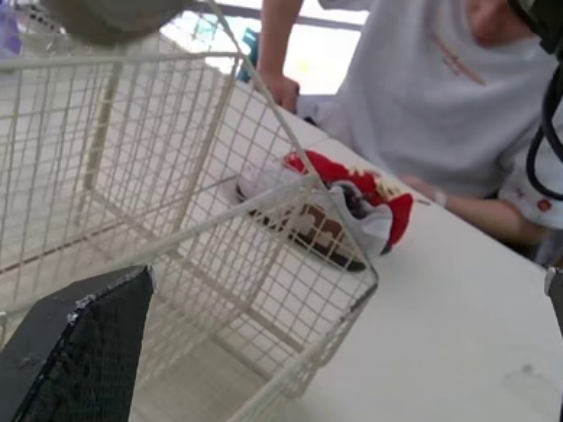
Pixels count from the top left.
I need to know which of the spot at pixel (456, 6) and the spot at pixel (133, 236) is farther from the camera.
the spot at pixel (456, 6)
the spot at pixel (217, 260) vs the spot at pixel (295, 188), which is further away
the spot at pixel (217, 260)
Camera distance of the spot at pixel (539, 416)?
approx. 465 millimetres
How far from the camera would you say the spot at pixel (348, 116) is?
approx. 1001 millimetres
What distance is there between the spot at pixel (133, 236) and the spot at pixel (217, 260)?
approx. 73 millimetres
